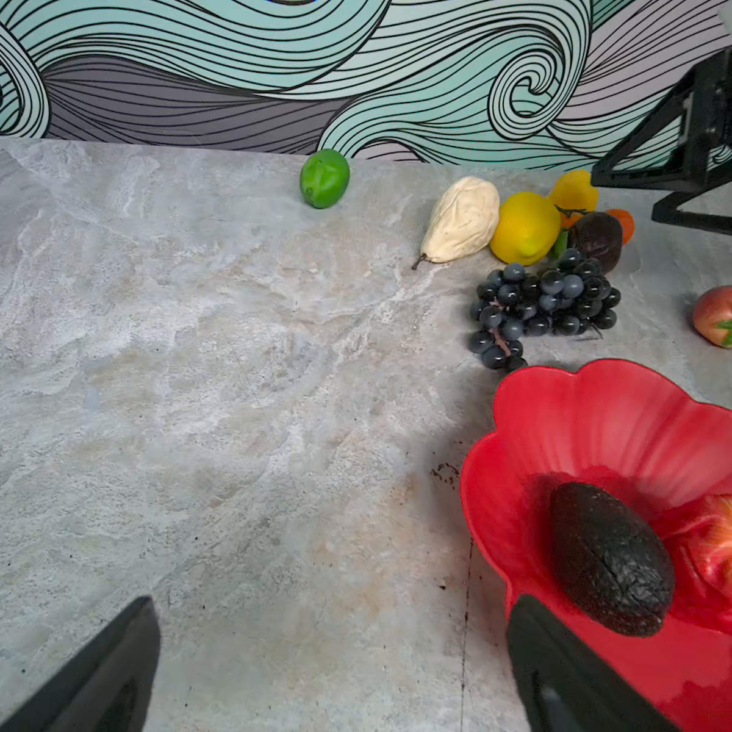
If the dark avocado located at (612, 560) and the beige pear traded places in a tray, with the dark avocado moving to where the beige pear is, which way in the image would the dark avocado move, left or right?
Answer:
left
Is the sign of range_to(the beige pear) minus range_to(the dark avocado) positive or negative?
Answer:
positive
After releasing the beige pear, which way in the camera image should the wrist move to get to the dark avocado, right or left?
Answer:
right
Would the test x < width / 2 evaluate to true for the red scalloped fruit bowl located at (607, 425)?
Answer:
no
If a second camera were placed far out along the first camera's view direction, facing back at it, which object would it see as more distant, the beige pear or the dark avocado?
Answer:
the dark avocado
